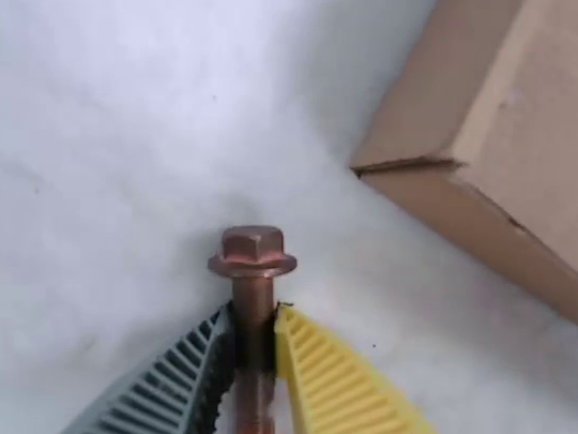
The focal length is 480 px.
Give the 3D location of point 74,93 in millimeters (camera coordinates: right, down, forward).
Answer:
(-52, -30, 116)

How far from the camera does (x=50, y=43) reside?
0.114 m

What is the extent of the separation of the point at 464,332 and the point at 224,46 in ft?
0.347

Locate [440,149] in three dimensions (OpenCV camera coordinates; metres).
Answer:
(0.029, -0.013, 0.094)

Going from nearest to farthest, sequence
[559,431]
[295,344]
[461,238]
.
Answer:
[295,344]
[461,238]
[559,431]

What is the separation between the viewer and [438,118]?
102 millimetres

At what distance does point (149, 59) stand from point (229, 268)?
56 mm

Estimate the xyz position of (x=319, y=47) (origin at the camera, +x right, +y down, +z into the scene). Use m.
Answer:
(0.008, -0.045, 0.131)

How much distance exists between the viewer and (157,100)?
12.1cm

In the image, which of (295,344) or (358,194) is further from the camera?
(358,194)

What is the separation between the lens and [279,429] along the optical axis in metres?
0.132

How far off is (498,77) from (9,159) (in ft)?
0.354

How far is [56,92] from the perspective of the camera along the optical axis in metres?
0.115

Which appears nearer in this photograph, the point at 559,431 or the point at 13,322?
the point at 13,322

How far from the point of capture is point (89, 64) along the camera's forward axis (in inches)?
4.59

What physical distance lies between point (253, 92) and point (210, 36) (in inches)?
0.68

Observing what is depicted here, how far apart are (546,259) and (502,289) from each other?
4.3cm

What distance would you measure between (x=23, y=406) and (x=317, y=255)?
84mm

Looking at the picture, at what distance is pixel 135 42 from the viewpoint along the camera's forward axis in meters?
0.119

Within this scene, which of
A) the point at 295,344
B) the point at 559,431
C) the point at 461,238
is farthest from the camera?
the point at 559,431

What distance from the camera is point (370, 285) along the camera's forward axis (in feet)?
0.451

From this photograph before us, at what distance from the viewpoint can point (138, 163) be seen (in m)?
0.120
